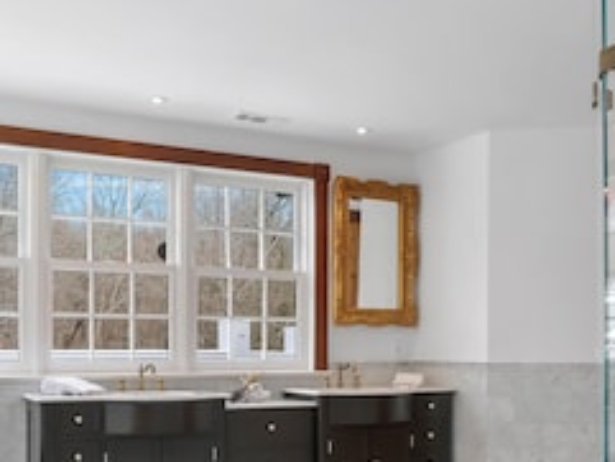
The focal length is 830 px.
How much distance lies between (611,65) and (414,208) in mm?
3241

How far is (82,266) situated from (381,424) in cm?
199

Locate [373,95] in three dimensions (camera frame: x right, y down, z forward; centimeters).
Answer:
(36, -70, 461)

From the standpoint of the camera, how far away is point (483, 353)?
201 inches

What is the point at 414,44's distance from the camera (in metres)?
3.90

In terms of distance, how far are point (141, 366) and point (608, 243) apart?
9.91ft

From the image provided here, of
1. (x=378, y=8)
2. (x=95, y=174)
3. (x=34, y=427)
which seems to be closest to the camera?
(x=378, y=8)

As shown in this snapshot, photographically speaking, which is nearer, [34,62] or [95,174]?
[34,62]

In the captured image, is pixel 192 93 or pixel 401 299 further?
pixel 401 299

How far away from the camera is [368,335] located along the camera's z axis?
560 centimetres

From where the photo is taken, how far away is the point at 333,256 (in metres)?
5.50

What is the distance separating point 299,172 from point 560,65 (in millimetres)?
1885

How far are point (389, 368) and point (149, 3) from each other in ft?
10.1

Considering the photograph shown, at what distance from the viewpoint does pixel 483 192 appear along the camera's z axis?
17.4ft

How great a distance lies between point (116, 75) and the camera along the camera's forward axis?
428 centimetres

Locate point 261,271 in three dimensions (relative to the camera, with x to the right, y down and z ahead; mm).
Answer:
(-290, 277, 5374)

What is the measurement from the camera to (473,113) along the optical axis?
4.96 meters

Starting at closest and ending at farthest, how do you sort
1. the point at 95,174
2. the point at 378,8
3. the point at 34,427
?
the point at 378,8
the point at 34,427
the point at 95,174

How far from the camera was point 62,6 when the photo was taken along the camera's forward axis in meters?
3.48

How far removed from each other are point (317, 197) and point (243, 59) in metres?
1.62

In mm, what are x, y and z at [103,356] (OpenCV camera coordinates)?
(-1184, 738, 4825)

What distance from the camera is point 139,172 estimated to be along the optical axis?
16.7 ft
